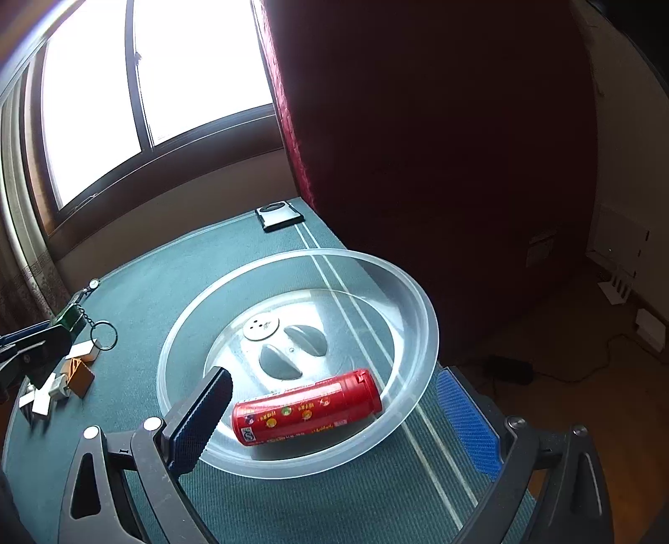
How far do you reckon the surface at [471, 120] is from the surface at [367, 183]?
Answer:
The distance separating the surface at [471, 120] and the surface at [367, 183] is roughly 36.1 centimetres.
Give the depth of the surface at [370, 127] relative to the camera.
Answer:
The range from the camera to the surface at [370, 127] is 45.6 centimetres.
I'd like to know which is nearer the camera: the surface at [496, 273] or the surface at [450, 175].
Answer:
Looking at the surface at [496, 273] and the surface at [450, 175], the camera sits closer to the surface at [450, 175].
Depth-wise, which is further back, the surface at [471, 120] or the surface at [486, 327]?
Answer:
Depth comparison of the surface at [471, 120] and the surface at [486, 327]: the farther is the surface at [486, 327].
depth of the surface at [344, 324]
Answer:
The z-distance from the camera to the surface at [344, 324] is 23.1 centimetres.
